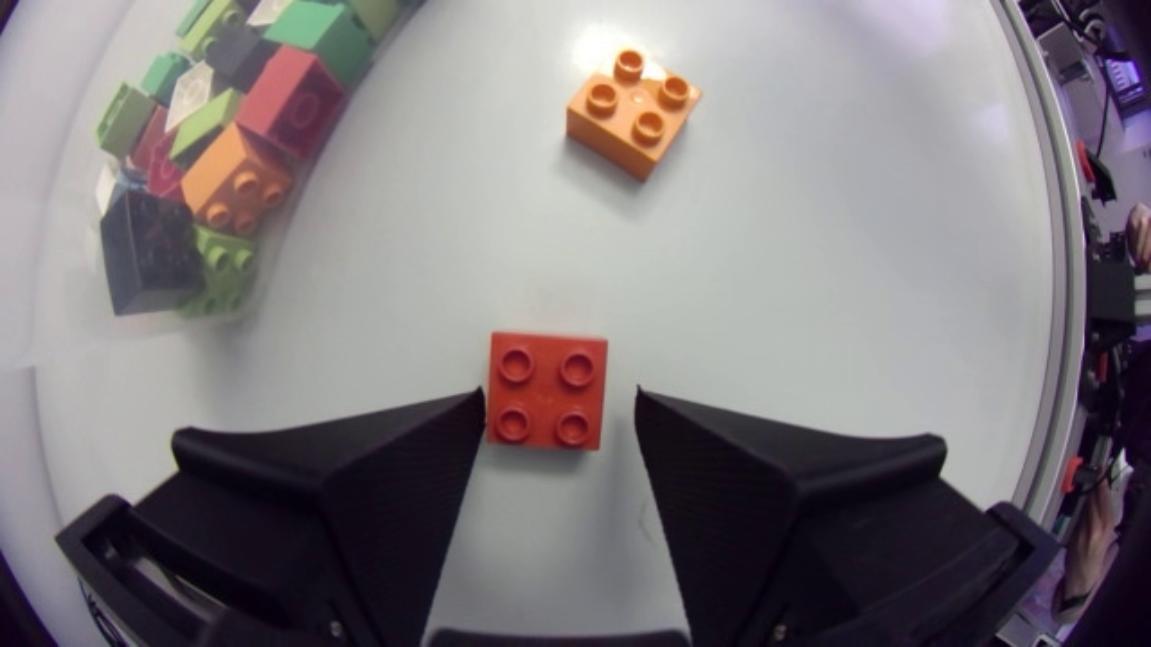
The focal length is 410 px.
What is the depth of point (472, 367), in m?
0.126
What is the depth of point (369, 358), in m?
0.127
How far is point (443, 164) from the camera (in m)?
0.130
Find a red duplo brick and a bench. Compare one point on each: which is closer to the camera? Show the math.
Red duplo brick: pixel (547, 389), depth ≈ 10.8 cm
Bench: pixel (811, 214), depth ≈ 12.9 cm
Compare the depths: 10.8 < 12.9
Answer: red duplo brick
